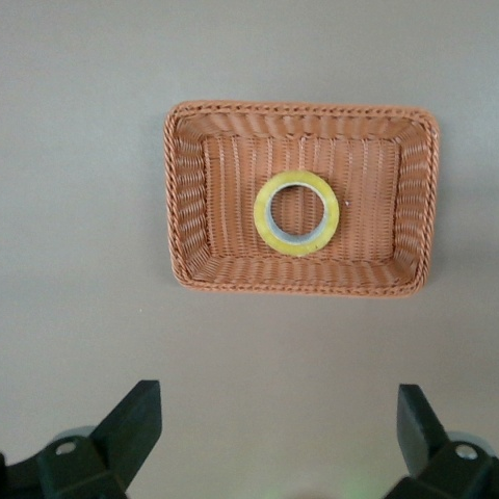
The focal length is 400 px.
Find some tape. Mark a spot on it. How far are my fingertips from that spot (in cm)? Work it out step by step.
Where the fingertips would meet: at (280, 406), depth ≈ 16.4 cm
Tape: at (261, 216), depth ≈ 54.1 cm
Forward = object depth - fingertip depth = 54.1 - 16.4 = 37.7 cm
Right of the fingertips ≈ -4.9 cm
Down from the fingertips ≈ -11.2 cm
Total distance = sqrt(forward^2 + right^2 + down^2) = sqrt(37.7^2 + (-4.9)^2 + (-11.2)^2) = 39.6 cm
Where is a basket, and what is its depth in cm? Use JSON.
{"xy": [297, 107], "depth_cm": 49.7}
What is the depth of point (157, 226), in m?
0.590
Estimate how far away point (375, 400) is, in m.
0.647
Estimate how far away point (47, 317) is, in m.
0.624
